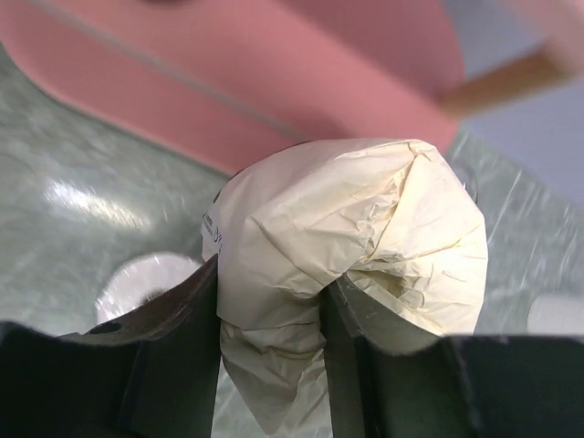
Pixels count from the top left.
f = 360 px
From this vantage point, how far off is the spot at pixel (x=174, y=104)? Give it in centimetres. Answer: approx. 37.5 centimetres
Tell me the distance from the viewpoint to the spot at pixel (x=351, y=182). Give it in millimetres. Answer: approx. 114 millimetres
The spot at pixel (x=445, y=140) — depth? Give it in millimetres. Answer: approx. 306 millimetres
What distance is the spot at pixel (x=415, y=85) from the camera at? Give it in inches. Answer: approx. 11.6 inches
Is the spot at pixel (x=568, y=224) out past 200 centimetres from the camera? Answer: no
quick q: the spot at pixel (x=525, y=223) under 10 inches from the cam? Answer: no
